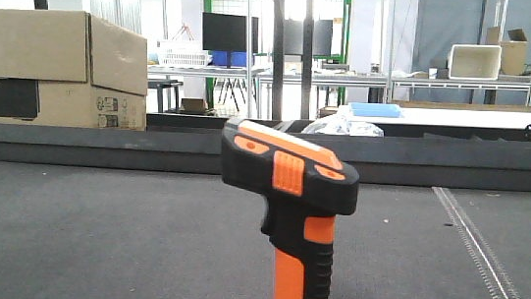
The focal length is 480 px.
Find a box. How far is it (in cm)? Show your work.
Location: (68, 69)
Edge pixels: (60, 125), (65, 11)
Size in pixels = √((65 - 60)² + (125 - 11)²) = 114 px
Actual size ≈ 22.0 cm
Depth = focal length × actual size / size in pixels = 480 × 22.0 / 114 = 92.6 cm
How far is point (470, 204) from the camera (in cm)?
80.4
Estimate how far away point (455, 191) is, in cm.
88.0
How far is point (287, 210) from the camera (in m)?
0.353
